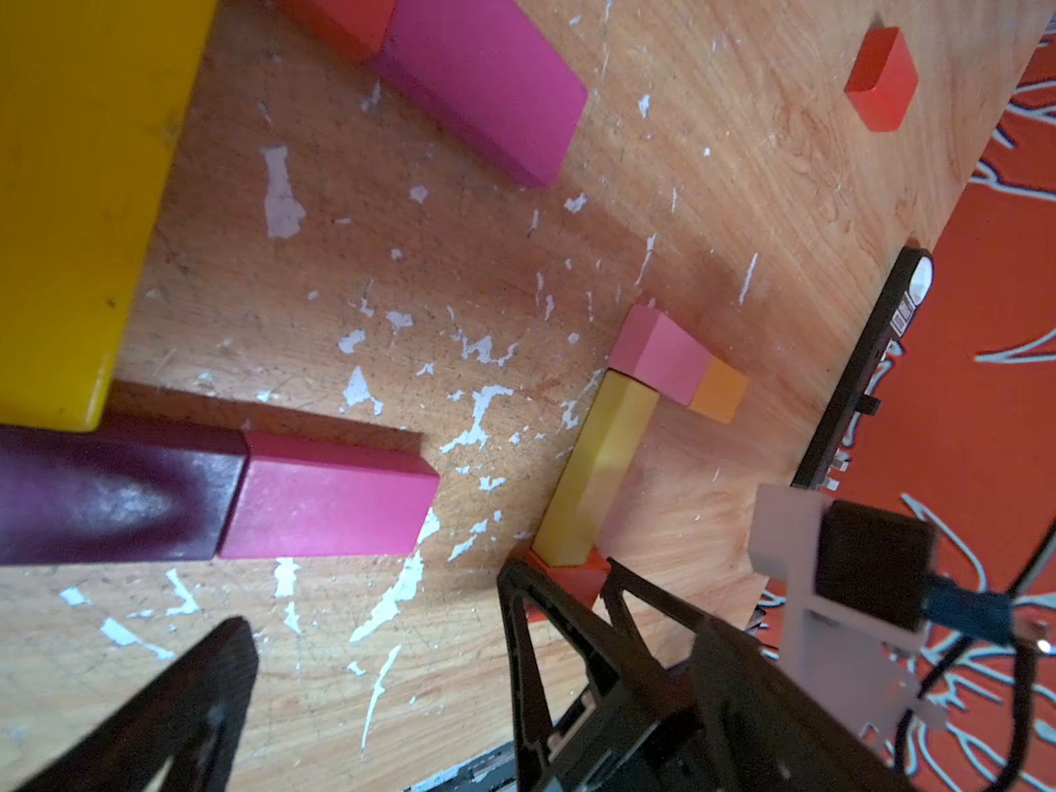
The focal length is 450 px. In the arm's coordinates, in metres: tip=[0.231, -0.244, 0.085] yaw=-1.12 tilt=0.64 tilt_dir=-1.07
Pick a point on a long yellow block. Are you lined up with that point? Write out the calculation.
Long yellow block: at (24, 208)
Going straight down, the gripper lands at: (365, 505)
Error right in the image: about -0.050 m
Error up in the image: about 0.080 m
Image right, in the arm's axes = (cos(yaw), sin(yaw)) = (cos(-1.12), sin(-1.12)) = (0.436, -0.900)
Image up, in the arm's axes = (-sin(yaw), cos(yaw)) = (0.900, 0.436)
Move = error right * image right + error up * image up = -0.050 * (0.436, -0.900) + 0.080 * (0.900, 0.436) = (0.050, 0.080) m
Goal = tip + move = (0.231, -0.244) + (0.050, 0.080) = (0.281, -0.164) m
Length of the move = sqrt(0.050^2 + 0.080^2) = 0.094 m
Lined up (within 0.02 m)? 0.094 >= 0.02, so no
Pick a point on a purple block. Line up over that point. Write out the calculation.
Purple block: at (24, 491)
Going straight down, the gripper lands at: (365, 505)
Error right in the image: about -0.066 m
Error up in the image: about 0.034 m
Image right, in the arm's axes = (cos(yaw), sin(yaw)) = (cos(-1.12), sin(-1.12)) = (0.436, -0.900)
Image up, in the arm's axes = (-sin(yaw), cos(yaw)) = (0.900, 0.436)
Move = error right * image right + error up * image up = -0.066 * (0.436, -0.900) + 0.034 * (0.900, 0.436) = (0.002, 0.074) m
Goal = tip + move = (0.231, -0.244) + (0.002, 0.074) = (0.233, -0.170) m
Length of the move = sqrt(0.002^2 + 0.074^2) = 0.074 m
Lined up already (within 0.02 m)? 0.074 >= 0.02, so no
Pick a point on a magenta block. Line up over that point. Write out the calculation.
Magenta block: at (325, 498)
Going straight down, the gripper lands at: (365, 505)
Error right in the image: about -0.011 m
Error up in the image: about 0.007 m
Image right, in the arm's axes = (cos(yaw), sin(yaw)) = (cos(-1.12), sin(-1.12)) = (0.436, -0.900)
Image up, in the arm's axes = (-sin(yaw), cos(yaw)) = (0.900, 0.436)
Move = error right * image right + error up * image up = -0.011 * (0.436, -0.900) + 0.007 * (0.900, 0.436) = (0.002, 0.013) m
Goal = tip + move = (0.231, -0.244) + (0.002, 0.013) = (0.233, -0.231) m
Length of the move = sqrt(0.002^2 + 0.013^2) = 0.013 m
Lined up already (within 0.02 m)? 0.013 < 0.02, so yes
